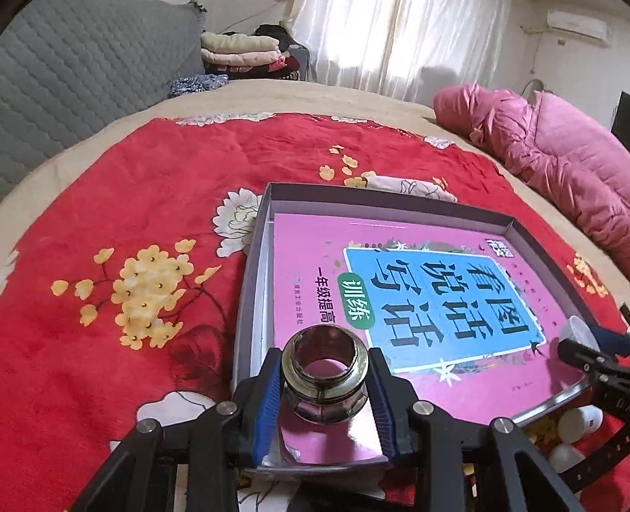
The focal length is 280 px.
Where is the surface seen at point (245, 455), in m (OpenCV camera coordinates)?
(-0.020, 0.053, 0.058)

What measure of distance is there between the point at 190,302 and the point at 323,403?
11.1cm

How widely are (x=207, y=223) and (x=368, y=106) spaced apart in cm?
96.4

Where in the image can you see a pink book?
(311, 250)

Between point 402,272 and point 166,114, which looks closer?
point 402,272

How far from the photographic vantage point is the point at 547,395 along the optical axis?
127mm

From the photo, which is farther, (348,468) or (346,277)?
(346,277)

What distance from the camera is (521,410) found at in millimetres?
119

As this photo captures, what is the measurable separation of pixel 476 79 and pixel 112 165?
10.842 ft

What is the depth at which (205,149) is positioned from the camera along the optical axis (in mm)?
363

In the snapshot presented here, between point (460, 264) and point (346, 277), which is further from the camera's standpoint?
point (460, 264)

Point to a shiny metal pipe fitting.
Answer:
(325, 370)

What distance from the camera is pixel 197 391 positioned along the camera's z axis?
11.9 cm

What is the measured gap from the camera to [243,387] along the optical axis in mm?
88

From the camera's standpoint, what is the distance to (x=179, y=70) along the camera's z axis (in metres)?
0.981

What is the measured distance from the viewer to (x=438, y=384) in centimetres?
13.6

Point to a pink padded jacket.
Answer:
(575,160)

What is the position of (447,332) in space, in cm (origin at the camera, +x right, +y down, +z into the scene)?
(9.0, 5.1, 16.7)

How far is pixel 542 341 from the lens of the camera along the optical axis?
0.544 ft

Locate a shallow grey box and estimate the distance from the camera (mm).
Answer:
(258,250), 180 mm

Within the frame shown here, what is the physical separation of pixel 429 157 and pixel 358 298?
43.0 centimetres
